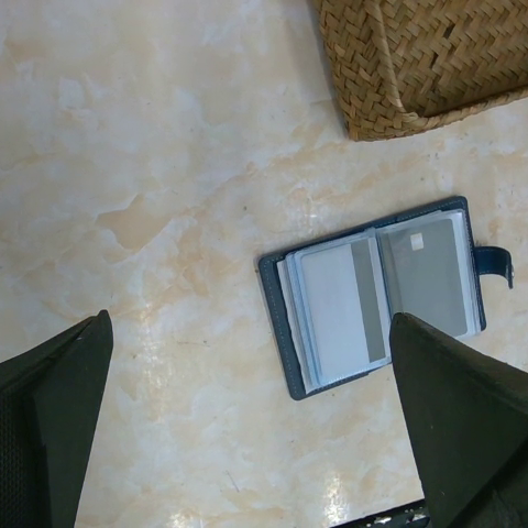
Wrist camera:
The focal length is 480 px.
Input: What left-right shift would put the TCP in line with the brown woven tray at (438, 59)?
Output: right 12.7 cm
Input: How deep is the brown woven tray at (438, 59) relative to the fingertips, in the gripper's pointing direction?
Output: 23.1 cm
